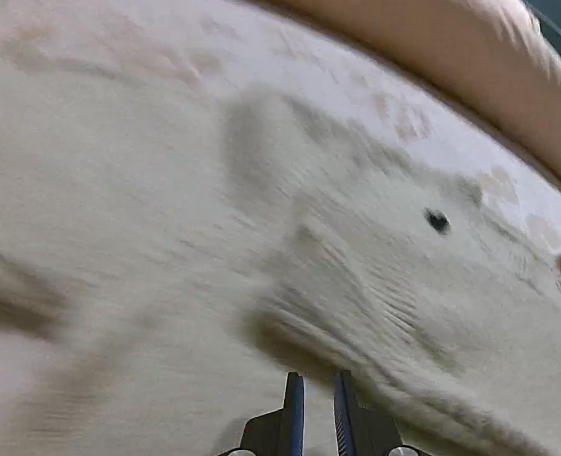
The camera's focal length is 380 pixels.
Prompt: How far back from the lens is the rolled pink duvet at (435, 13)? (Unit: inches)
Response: approx. 19.1 in

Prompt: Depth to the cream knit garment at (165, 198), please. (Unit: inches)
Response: approx. 7.2 in

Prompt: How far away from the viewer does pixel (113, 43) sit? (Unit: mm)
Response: approx. 270 mm

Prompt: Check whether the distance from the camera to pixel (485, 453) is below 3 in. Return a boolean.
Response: false

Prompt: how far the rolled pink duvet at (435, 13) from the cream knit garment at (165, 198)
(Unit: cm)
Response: approx. 52.6 cm

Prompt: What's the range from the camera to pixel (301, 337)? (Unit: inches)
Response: approx. 6.1 in

